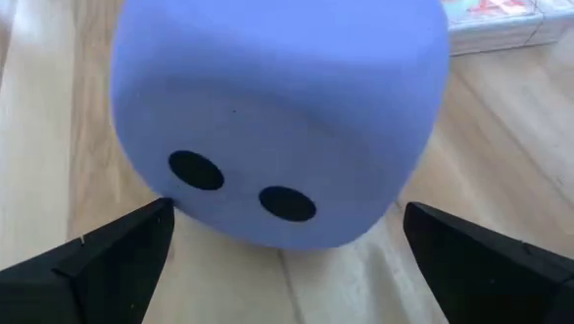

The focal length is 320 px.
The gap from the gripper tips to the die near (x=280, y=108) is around 55 millimetres.
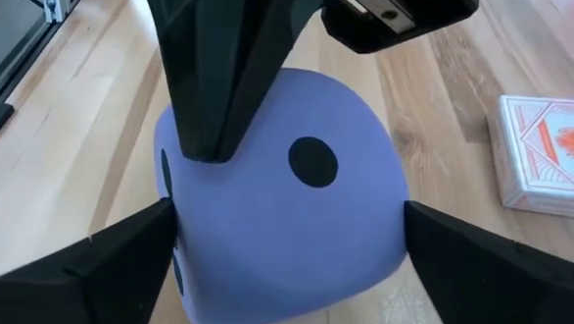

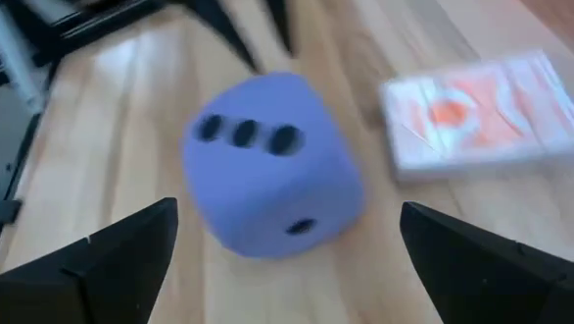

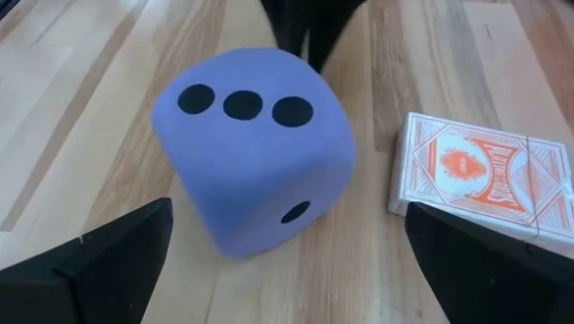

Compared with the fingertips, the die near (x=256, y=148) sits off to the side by 12 millimetres left.
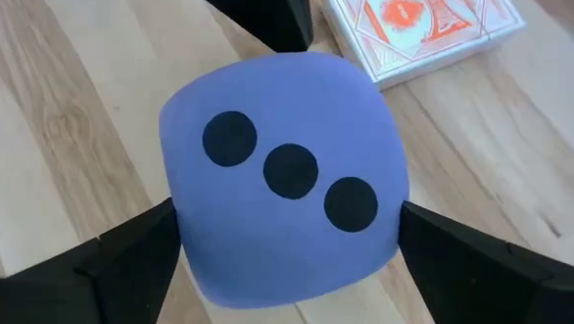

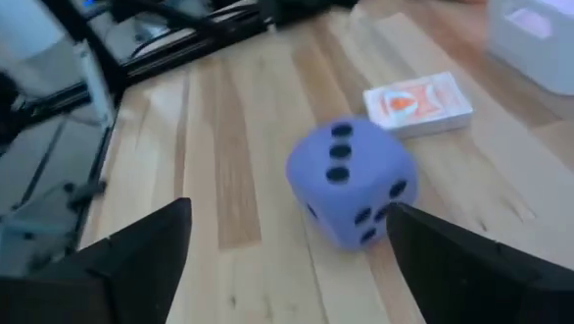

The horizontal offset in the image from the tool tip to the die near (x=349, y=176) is 53 millimetres right.
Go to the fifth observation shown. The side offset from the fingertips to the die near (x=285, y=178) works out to 3 millimetres left.
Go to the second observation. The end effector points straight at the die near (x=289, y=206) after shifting 2 millimetres left and 9 millimetres up.
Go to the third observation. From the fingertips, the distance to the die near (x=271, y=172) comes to 36 millimetres.
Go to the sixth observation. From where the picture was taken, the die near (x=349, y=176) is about 229 millimetres away.
